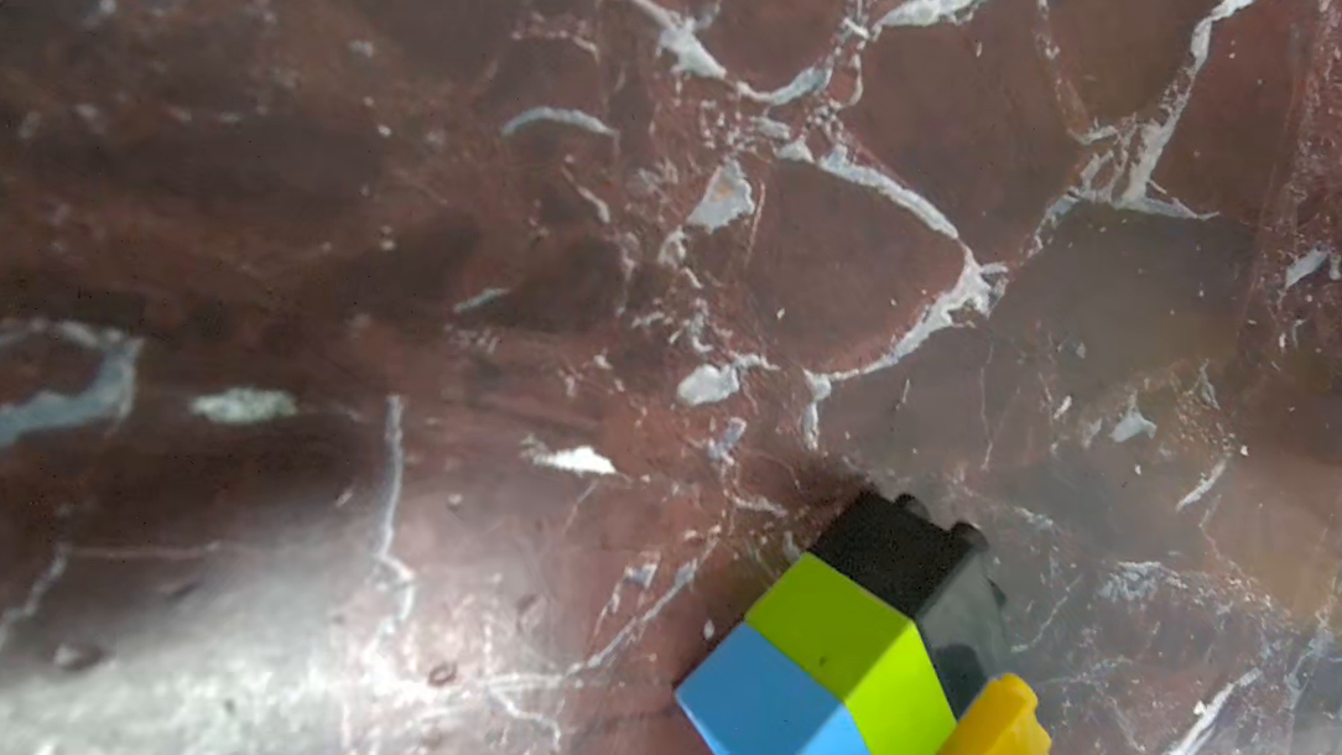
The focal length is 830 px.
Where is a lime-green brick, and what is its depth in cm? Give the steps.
Pixel: (838, 631)
Edge pixels: (834, 694), (914, 626)
Span in pixels = sqrt((914 - 834)^2 + (694 - 626)^2) = 105 px
Actual span ≈ 1.9 cm
Depth = focal length * actual span / span in pixels = 830 * 1.9 / 105 = 15.0 cm
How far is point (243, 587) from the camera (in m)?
0.113
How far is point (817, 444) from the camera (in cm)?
17.3
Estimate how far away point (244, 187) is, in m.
0.105
